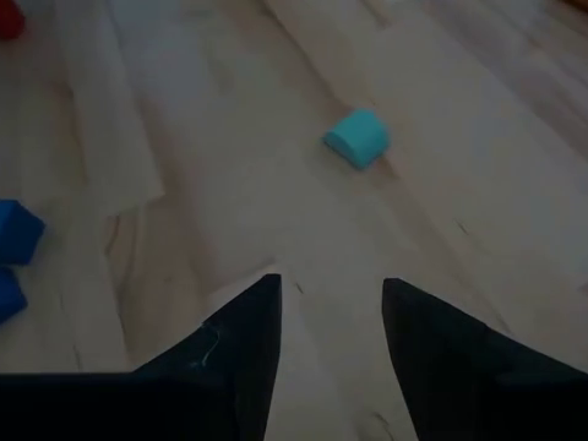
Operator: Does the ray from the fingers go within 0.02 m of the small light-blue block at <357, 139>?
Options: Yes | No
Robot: No
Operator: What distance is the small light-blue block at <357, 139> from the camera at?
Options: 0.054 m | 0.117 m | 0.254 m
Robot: 0.254 m
